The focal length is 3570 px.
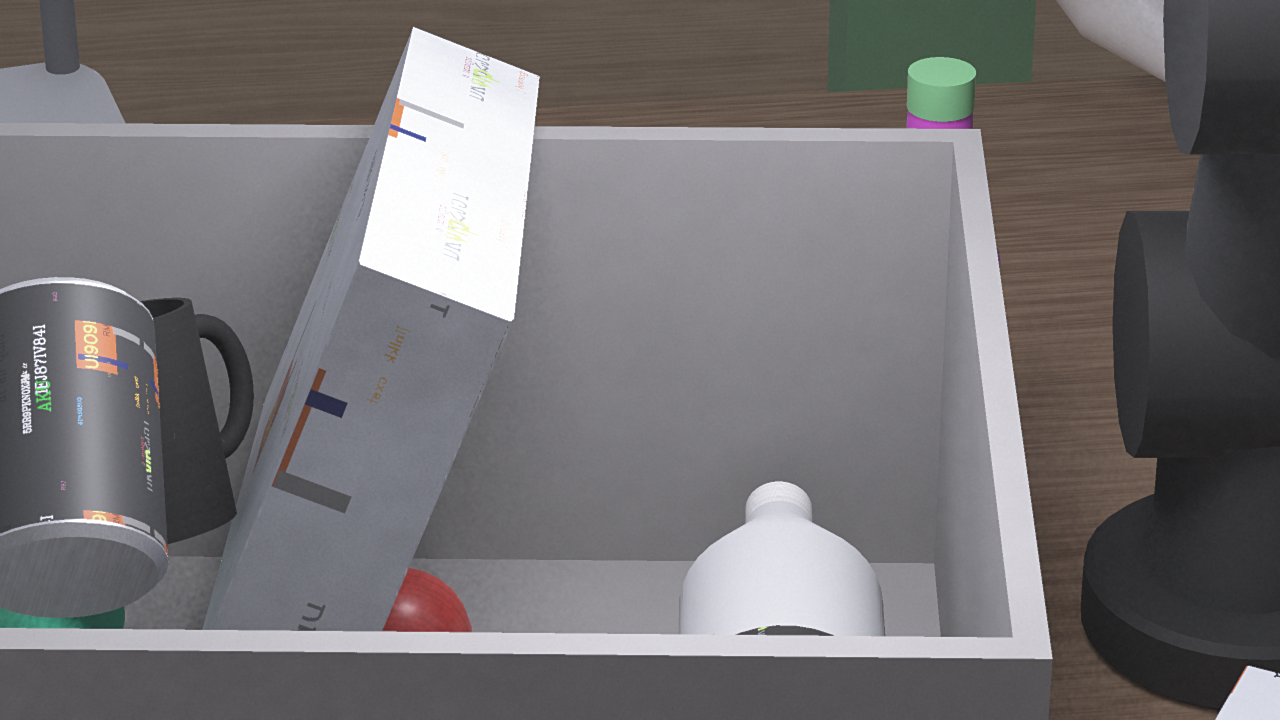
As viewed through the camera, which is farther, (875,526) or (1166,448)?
(875,526)

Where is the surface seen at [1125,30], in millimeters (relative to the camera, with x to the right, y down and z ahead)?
(270, -183, 1987)

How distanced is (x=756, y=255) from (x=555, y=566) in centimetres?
18.5

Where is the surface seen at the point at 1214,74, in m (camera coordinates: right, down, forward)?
(0.214, -0.106, 1.331)

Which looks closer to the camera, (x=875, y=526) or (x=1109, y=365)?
(x=875, y=526)

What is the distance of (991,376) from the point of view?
1.364 meters

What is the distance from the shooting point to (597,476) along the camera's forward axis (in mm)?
1626

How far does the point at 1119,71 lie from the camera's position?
157.05 inches

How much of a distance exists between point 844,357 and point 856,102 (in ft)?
1.649

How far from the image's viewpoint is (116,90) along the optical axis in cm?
395.6

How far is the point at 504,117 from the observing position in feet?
4.809

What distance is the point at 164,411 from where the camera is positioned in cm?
140.9

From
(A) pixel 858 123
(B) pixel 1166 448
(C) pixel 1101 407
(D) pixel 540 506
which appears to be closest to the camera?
(B) pixel 1166 448

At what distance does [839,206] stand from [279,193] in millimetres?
244

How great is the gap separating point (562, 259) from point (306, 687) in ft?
1.301

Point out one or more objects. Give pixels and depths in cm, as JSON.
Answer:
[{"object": "box", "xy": [385, 351], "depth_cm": 126.6}]

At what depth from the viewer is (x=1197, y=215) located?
145.9 cm

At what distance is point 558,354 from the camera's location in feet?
5.231
